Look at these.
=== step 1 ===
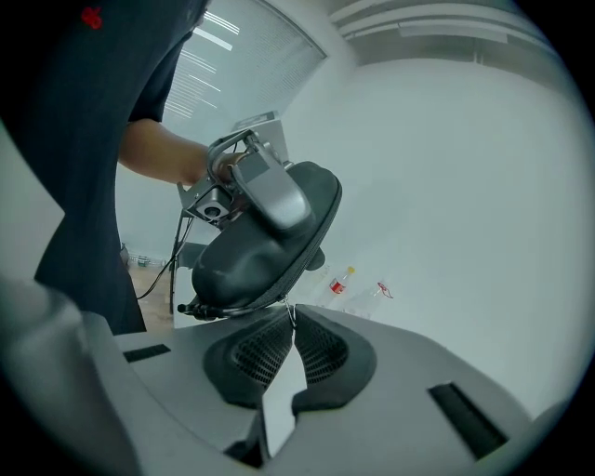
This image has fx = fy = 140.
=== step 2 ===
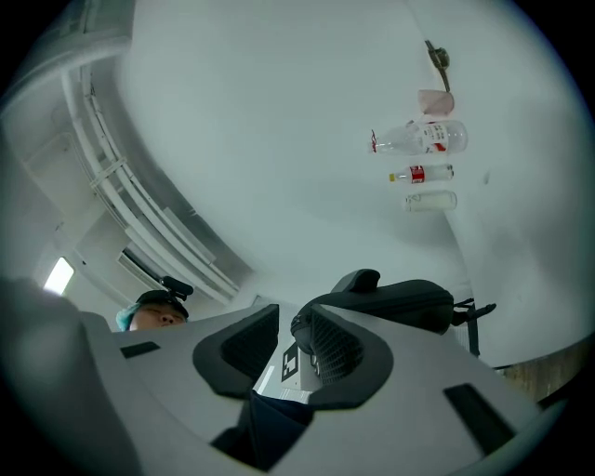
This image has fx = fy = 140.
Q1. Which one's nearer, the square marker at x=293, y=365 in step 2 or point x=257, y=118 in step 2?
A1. square marker at x=293, y=365 in step 2

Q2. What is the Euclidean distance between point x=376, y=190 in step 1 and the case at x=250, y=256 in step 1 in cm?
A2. 67.7

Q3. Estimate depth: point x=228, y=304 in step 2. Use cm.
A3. 176.7

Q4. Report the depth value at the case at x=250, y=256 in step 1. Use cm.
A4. 8.9

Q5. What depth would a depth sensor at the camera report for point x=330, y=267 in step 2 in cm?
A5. 110.4

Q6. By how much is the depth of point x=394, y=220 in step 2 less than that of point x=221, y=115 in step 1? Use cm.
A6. 18.4

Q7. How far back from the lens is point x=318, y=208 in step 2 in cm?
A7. 73.0

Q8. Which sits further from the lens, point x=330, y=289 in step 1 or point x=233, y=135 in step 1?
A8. point x=330, y=289 in step 1

